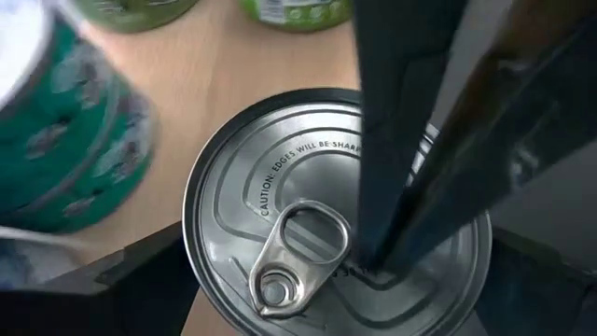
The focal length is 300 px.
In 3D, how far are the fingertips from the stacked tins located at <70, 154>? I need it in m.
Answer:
0.100 meters
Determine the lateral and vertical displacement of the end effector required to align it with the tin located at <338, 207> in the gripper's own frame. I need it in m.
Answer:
Right: 0.000 meters; up: 0.018 meters
